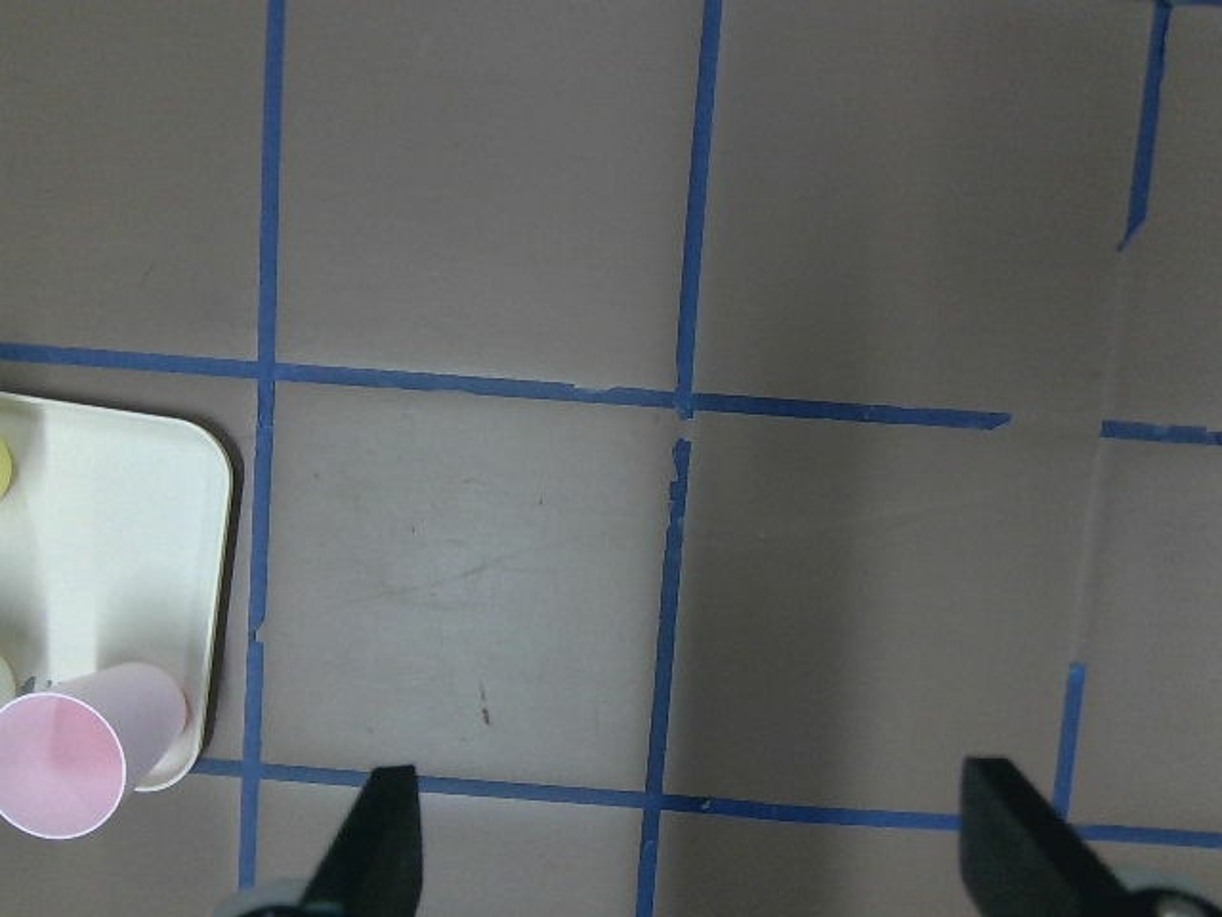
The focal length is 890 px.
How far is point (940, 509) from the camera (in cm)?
51.1
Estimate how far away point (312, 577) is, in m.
0.521
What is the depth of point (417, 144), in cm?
49.6
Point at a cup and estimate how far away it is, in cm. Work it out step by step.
Pixel: (83, 740)
Opposite edges: (68, 680), (111, 815)
Apparent size = sqrt((111 - 68)^2 + (815 - 680)^2) = 142 px
Actual size: about 7.3 cm
Depth = focal length * actual size / apparent size = 890 * 7.3 / 142 = 45.8 cm
